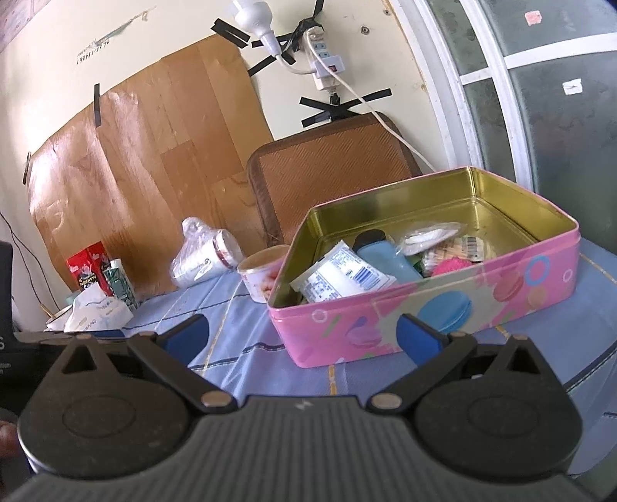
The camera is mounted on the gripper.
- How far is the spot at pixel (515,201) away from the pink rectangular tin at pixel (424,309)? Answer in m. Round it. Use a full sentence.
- The real-world distance between the spot at pixel (515,201) and the pink rectangular tin at pixel (424,309) is approximately 0.23 m.
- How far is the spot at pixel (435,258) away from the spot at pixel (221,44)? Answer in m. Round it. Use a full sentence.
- The real-world distance between the spot at pixel (435,258) and the spot at pixel (221,44) is approximately 0.64 m.
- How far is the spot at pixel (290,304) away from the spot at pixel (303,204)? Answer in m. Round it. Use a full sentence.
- The real-world distance between the spot at pixel (290,304) and the spot at pixel (303,204) is approximately 0.37 m.
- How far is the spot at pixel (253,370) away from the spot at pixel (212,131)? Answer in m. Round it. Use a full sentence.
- The real-world distance between the spot at pixel (253,370) and the spot at pixel (212,131) is approximately 0.54 m.
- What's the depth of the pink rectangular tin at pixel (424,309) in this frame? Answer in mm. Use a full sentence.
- The pink rectangular tin at pixel (424,309) is at a depth of 204 mm.
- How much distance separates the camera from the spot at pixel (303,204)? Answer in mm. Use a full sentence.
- Looking through the camera, the spot at pixel (303,204) is about 617 mm away.
